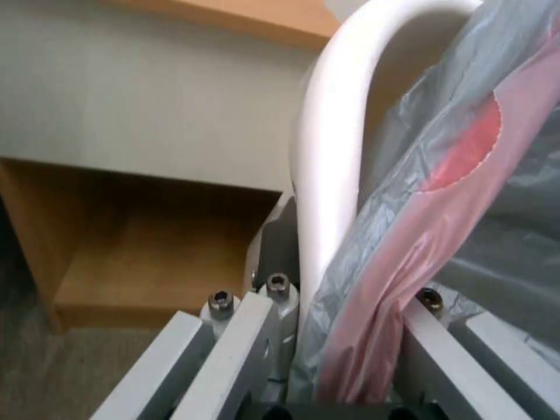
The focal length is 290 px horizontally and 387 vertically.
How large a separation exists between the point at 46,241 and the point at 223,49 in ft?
1.169

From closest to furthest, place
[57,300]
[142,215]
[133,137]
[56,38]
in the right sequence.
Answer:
[56,38]
[133,137]
[57,300]
[142,215]

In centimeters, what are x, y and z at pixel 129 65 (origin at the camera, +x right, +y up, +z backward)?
(-14.9, 10.7, -28.0)

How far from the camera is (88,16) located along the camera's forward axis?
0.256 meters

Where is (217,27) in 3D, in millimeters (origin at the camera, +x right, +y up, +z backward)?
(-59, 128, -266)

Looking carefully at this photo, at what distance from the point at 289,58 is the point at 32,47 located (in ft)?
0.805

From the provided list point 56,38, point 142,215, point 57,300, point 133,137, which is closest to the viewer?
point 56,38

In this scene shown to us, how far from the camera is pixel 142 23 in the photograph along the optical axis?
0.857 ft

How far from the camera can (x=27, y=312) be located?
0.487m

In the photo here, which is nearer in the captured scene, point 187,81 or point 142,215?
point 187,81

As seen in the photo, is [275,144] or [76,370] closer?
[275,144]

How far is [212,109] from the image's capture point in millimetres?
311

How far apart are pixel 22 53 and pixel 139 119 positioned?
107 millimetres

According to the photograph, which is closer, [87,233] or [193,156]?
[193,156]

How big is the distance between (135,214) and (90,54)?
0.357 m

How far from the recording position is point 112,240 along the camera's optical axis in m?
0.539

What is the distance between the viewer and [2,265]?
20.51 inches

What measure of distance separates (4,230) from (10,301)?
137 mm

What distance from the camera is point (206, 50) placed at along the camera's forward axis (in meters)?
0.278

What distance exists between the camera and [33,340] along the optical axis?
465 millimetres

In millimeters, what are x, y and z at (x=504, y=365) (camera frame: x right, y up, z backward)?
(55, -29, -69)

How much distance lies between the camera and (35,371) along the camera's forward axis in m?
0.442

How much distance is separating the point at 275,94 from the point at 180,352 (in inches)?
10.41
